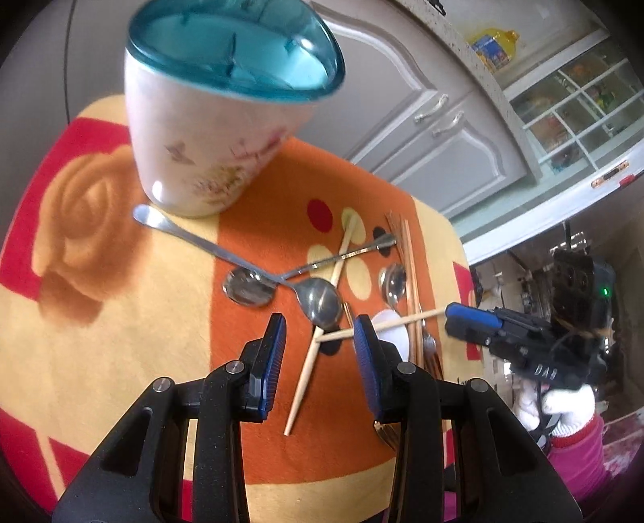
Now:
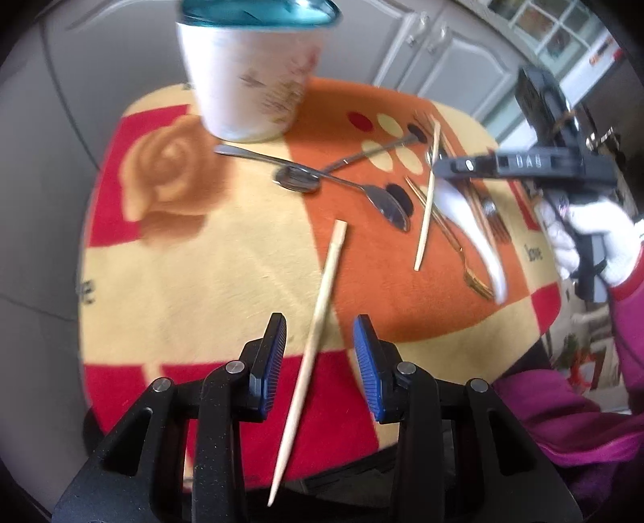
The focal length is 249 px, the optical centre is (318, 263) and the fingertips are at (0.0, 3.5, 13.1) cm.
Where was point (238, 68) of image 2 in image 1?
[173, 135]
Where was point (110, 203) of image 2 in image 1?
[23, 236]
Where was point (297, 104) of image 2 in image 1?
[241, 186]
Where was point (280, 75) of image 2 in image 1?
[220, 158]
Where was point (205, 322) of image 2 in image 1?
[88, 421]
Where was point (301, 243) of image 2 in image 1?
[194, 370]
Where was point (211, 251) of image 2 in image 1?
[99, 350]
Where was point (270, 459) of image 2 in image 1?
out of view
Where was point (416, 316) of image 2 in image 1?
[305, 461]
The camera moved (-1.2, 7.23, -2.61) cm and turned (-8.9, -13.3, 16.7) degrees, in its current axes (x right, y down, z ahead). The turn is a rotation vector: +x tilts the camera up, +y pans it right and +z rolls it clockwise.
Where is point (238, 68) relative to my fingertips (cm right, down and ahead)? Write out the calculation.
Same point in image 1: (173, 135)
Lens distortion: too large to triangulate
Estimated depth: about 11.6 cm
Right of the camera: about -5.1 cm
Down from the camera: about -12.4 cm
From the fingertips = (right, down, depth) - fingertips = (-5.1, -12.4, 11.6) - (0.0, 3.5, 13.1) = (-5.1, -15.9, -1.5) cm
Is that point where the fingertips would close? no
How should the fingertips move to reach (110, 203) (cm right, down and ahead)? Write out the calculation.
Same point in image 1: (23, 236)
Lens distortion: too large to triangulate
Estimated depth: about 14.5 cm
Right of the camera: about -17.0 cm
Down from the camera: about -4.9 cm
From the fingertips = (right, down, depth) - fingertips = (-17.0, -4.9, 14.5) - (0.0, 3.5, 13.1) = (-17.0, -8.4, 1.4) cm
Is that point where the fingertips would close? no
